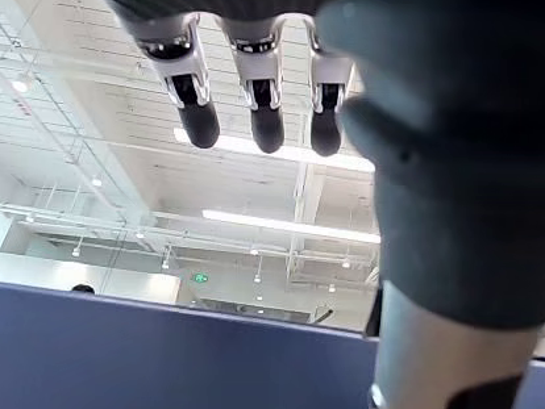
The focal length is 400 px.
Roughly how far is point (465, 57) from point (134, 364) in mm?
105

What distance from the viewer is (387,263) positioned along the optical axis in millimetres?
64

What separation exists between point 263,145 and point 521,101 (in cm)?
16.6

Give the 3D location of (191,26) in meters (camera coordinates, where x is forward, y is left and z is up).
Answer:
(0.120, 0.023, 0.051)

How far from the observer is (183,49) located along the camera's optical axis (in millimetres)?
132

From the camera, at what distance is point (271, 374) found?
0.112 meters

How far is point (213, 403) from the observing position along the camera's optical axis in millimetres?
109

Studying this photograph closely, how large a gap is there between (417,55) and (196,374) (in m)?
0.097

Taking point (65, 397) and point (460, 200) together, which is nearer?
point (460, 200)

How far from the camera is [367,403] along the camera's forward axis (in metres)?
0.110

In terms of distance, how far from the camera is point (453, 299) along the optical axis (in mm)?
58

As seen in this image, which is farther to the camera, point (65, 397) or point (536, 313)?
point (65, 397)

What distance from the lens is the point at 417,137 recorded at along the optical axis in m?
0.052

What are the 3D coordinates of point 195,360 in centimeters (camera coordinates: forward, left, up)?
(11.1, 2.1, -4.3)

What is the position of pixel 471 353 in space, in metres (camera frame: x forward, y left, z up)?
(0.059, -0.031, -0.023)

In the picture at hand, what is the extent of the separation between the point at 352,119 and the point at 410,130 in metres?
0.012

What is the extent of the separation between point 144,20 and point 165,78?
0.186ft

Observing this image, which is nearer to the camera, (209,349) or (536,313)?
(536,313)

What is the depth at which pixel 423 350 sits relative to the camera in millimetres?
62

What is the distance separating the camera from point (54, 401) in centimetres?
11.3

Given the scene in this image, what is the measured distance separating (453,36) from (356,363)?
98 millimetres
